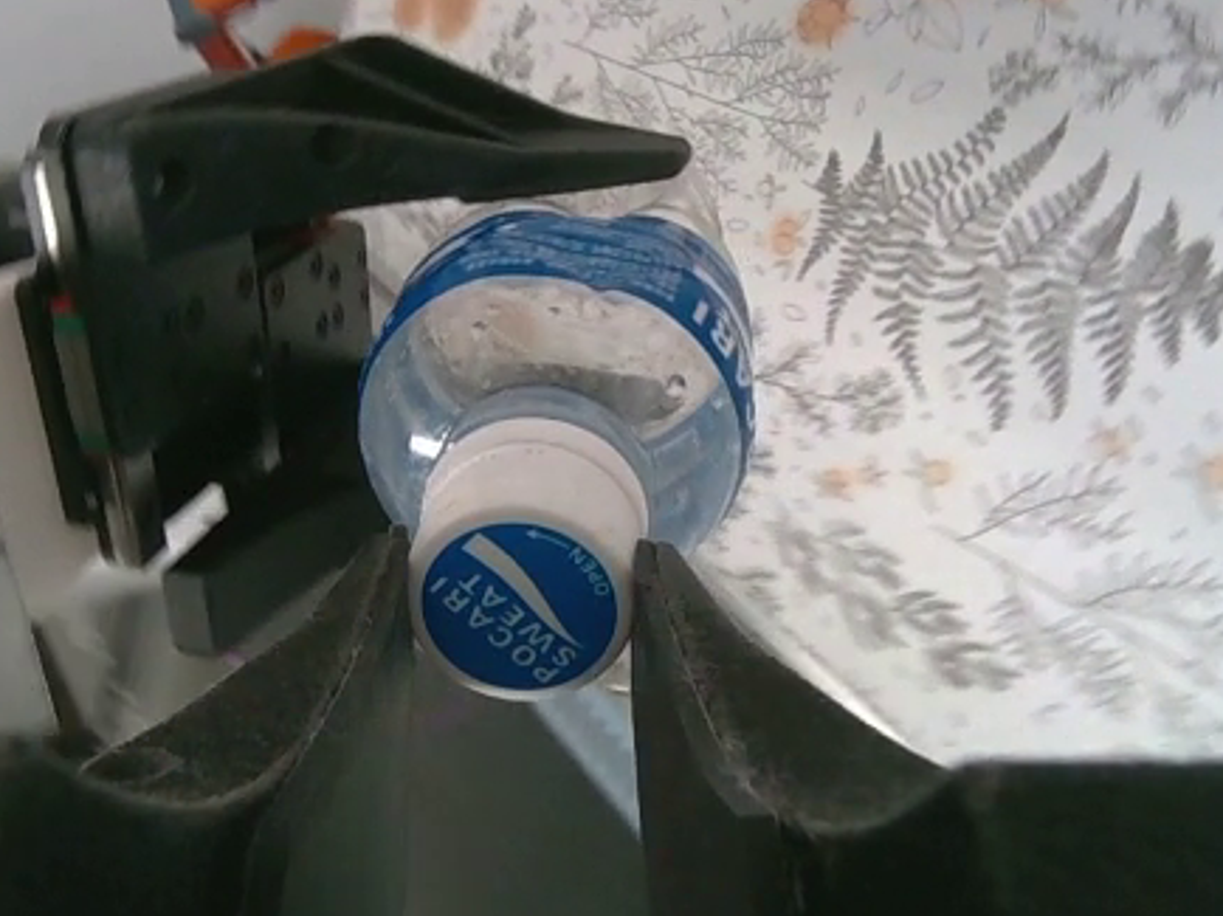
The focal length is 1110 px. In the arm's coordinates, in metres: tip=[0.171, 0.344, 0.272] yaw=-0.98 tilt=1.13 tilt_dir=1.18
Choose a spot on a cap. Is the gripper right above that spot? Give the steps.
Cap: pixel (517, 624)
Going straight down, the gripper lands at: (1221, 475)
Offset right in the picture ≈ 0.009 m (measured parallel to the ground, though from here the point appears left of the landing spot)
Offset up in the picture ≈ -0.006 m
Picture right, in the arm's axes = (cos(yaw), sin(yaw)) = (cos(-0.98), sin(-0.98)) = (0.557, -0.830)
Picture up, in the arm's axes = (-sin(yaw), cos(yaw)) = (0.830, 0.557)
Move = offset right × picture right + offset up × picture up = 0.009 × (0.557, -0.830) + (-0.006) × (0.830, 0.557) = (0.000, -0.011) m
Target = tip + move = (0.171, 0.344) + (0.000, -0.011) = (0.171, 0.333) m
Distance to move = √(0.000² + (-0.011)²) = 0.011 m
Lined up (within 0.02 m)? 0.011 < 0.02, so yes
